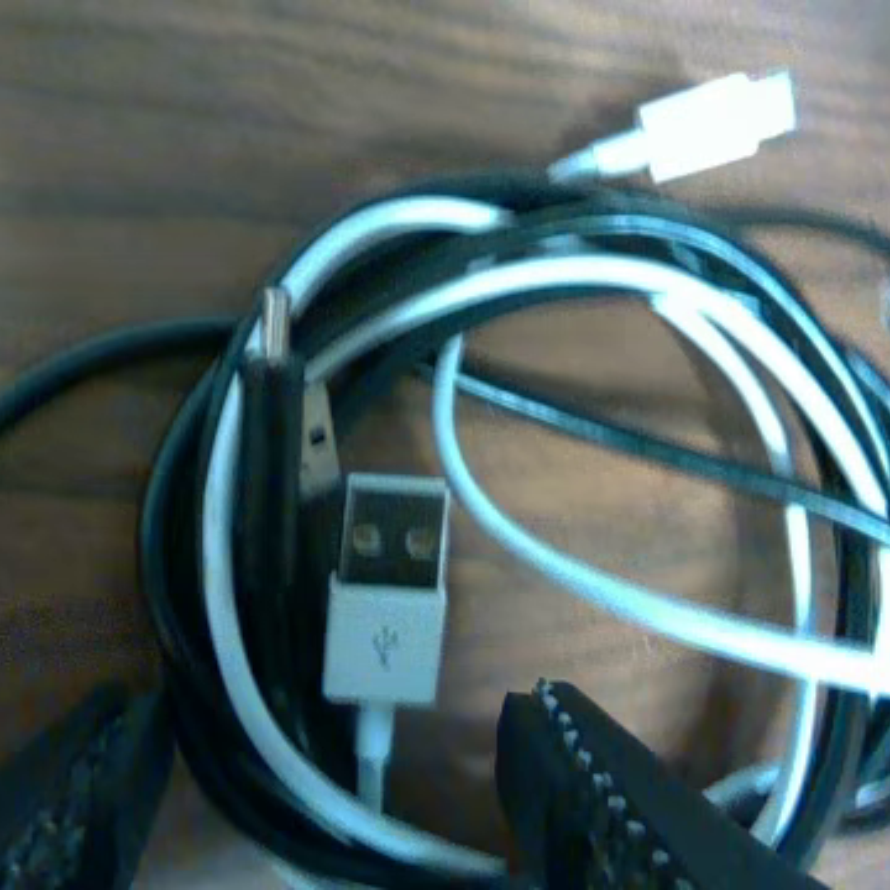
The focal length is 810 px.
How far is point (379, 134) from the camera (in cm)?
12.0
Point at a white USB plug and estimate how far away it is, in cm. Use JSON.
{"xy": [389, 582], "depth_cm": 8.9}
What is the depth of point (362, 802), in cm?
9.3
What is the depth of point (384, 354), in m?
0.104
